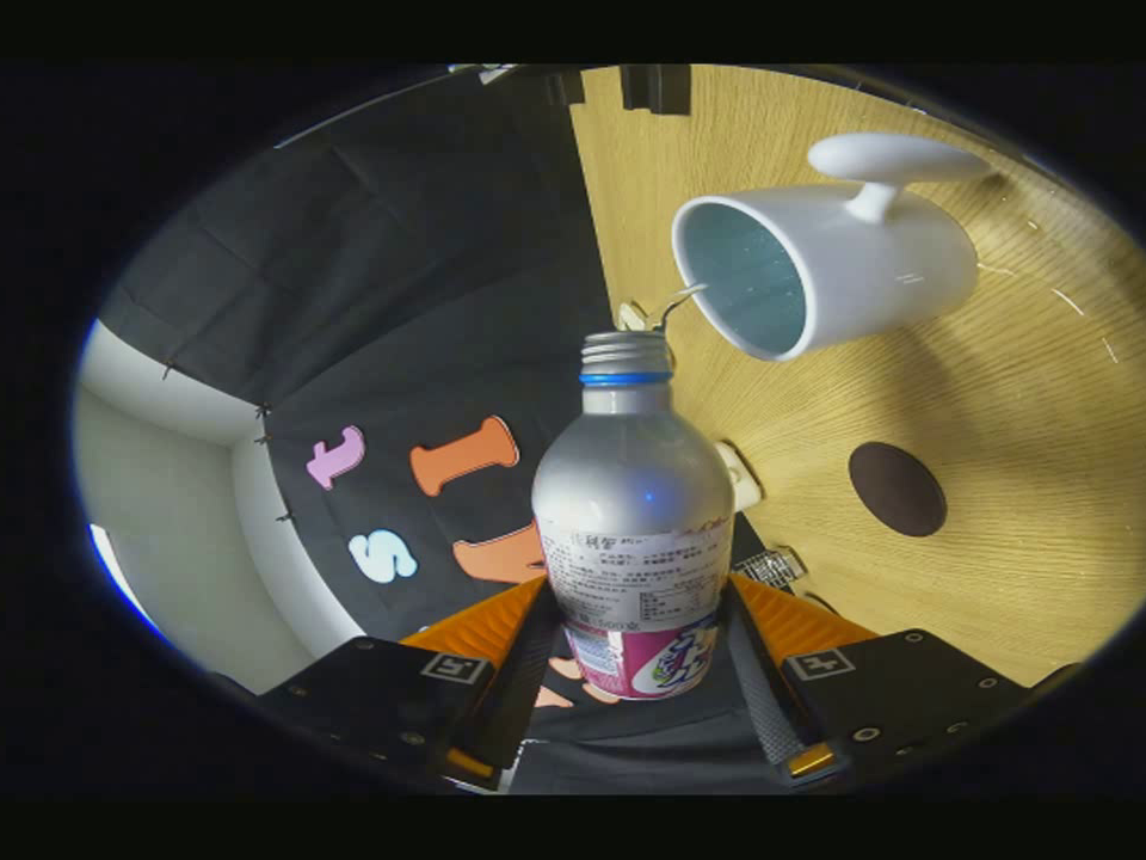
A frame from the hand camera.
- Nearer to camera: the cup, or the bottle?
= cup
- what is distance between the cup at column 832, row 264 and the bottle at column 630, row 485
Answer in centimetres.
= 7.7
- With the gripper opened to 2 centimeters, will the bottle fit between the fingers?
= No
